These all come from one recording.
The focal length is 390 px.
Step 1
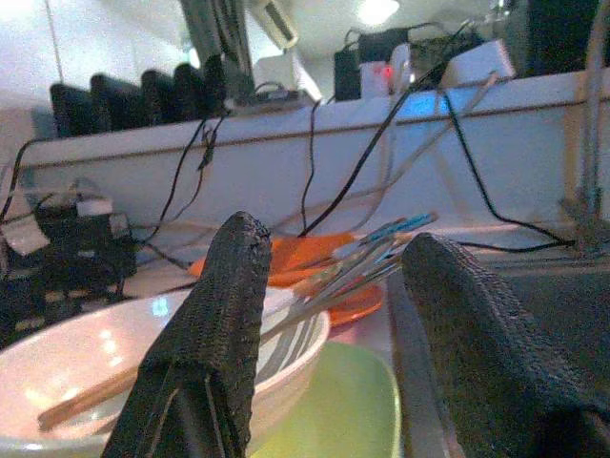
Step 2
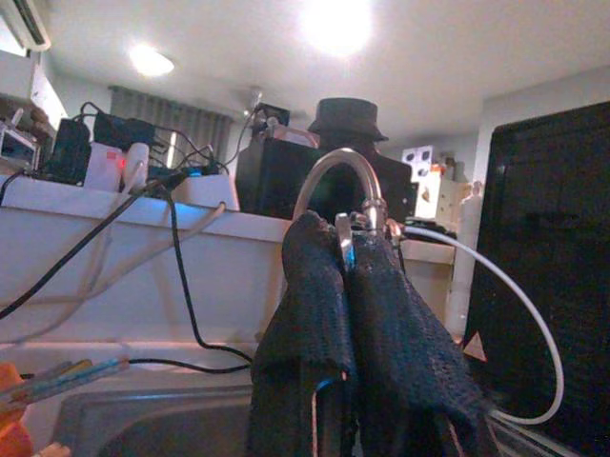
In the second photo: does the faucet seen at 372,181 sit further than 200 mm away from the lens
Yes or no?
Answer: Yes
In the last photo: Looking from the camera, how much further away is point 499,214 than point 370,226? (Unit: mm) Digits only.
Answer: 218
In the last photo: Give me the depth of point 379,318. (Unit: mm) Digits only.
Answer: 66
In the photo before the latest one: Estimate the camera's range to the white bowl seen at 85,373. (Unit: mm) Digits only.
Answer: 202
